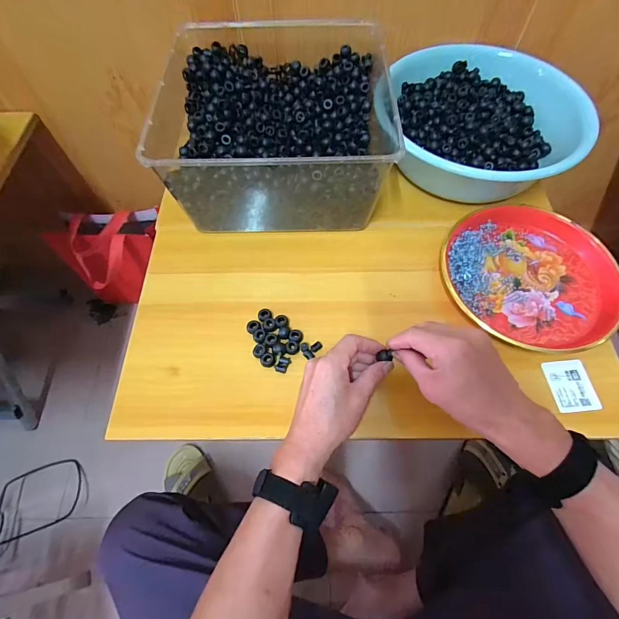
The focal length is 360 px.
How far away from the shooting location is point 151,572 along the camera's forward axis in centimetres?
47.0

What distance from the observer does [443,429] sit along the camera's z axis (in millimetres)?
452

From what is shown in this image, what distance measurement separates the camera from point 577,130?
1.630ft

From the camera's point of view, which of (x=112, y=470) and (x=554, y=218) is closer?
(x=554, y=218)

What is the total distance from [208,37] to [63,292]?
2.530 feet

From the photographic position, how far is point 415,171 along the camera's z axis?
0.55 m

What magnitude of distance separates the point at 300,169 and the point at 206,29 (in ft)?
0.84

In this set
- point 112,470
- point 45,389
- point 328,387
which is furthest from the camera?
point 45,389

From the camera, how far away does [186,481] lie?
2.517ft

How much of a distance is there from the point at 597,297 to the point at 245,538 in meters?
0.49

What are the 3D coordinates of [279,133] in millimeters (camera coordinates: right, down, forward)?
(-45, -269, 549)

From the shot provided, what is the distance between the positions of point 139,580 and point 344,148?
66.0 centimetres

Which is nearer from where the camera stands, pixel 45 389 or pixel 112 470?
pixel 112 470

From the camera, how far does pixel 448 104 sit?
0.54 m

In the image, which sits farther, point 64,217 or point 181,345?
point 64,217

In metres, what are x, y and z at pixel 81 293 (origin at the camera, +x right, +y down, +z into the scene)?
(-0.635, -0.043, 0.997)

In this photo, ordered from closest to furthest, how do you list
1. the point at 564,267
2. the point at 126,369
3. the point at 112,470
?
1. the point at 126,369
2. the point at 564,267
3. the point at 112,470

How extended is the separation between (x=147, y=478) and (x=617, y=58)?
1224 millimetres

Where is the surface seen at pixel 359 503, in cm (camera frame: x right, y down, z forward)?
(10.8, 42.0, 77.8)

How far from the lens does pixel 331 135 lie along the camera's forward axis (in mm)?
553

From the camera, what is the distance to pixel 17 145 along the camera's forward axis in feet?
2.05

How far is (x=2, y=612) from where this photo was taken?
2.269ft

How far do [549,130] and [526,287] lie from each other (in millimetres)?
267
